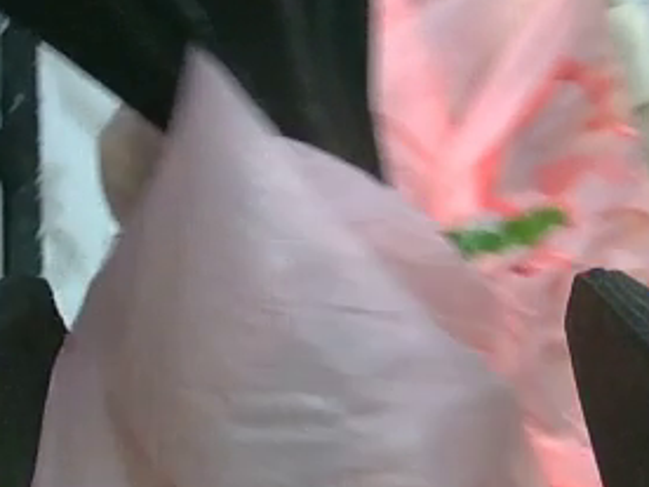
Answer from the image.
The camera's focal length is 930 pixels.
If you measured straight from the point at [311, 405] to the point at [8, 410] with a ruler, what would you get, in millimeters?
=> 44 mm
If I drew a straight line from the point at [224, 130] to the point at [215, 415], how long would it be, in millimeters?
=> 36 mm
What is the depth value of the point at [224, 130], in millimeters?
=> 121 mm
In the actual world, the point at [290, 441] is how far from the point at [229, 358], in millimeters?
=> 13 mm
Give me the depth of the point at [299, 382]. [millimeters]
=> 115 mm
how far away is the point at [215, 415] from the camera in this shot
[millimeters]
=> 118 mm
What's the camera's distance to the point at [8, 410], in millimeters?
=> 129 mm
